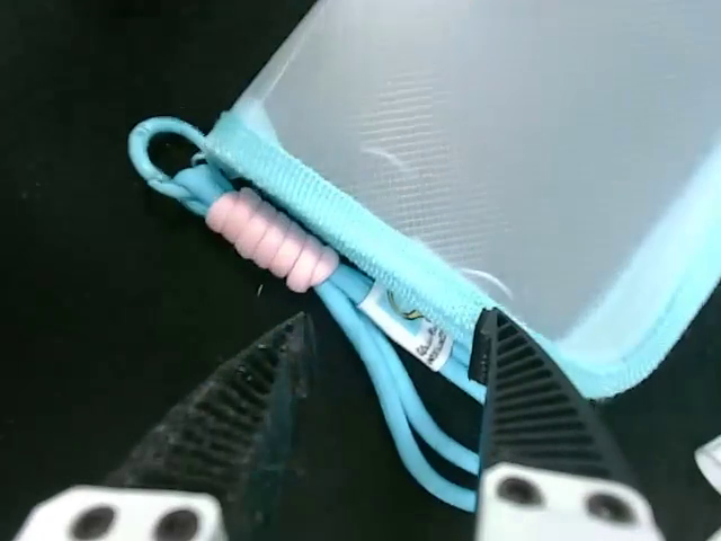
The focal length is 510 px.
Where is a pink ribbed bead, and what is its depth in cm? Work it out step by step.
Pixel: (272, 239)
Edges: (216, 201), (323, 280)
Apparent span = √((323 - 216)² + (280 - 201)²) = 133 px
Physical span ≈ 3.5 cm
Distance = focal length × physical span / apparent span = 510 × 3.5 / 133 = 13.4 cm
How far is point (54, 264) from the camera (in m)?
0.14
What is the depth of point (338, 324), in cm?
14.9
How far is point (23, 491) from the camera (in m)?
0.15
